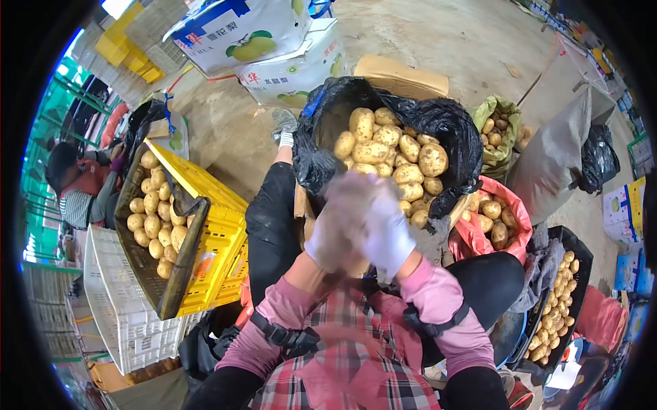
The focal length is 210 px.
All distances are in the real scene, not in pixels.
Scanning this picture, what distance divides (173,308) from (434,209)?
2.503ft

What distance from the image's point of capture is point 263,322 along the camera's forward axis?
29.7 cm

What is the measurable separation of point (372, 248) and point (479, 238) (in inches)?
17.14

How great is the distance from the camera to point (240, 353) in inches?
10.22

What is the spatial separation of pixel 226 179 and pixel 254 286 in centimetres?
65.2

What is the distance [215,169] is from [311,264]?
0.925 metres

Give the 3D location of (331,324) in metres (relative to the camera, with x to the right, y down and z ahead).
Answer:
(-0.015, 0.221, 0.412)

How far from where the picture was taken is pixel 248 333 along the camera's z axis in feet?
0.960

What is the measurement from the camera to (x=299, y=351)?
0.323 m

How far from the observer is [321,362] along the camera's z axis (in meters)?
0.248

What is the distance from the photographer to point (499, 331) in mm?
574

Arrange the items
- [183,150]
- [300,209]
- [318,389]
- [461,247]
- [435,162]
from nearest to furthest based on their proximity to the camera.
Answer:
[318,389] → [300,209] → [435,162] → [461,247] → [183,150]

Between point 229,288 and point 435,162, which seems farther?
point 229,288

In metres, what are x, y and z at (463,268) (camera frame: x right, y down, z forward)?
(0.253, 0.095, 0.361)

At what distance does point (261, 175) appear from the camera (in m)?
0.925

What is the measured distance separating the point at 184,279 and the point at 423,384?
1.882 ft

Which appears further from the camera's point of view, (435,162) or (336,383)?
(435,162)

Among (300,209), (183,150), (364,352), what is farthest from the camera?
(183,150)

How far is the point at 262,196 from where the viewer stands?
1.861 feet

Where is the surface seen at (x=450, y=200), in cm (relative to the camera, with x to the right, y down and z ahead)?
(27.9, -5.1, 46.9)

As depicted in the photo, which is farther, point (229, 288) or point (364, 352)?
point (229, 288)

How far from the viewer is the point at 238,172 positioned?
3.017 ft

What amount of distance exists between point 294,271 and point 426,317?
22.5cm
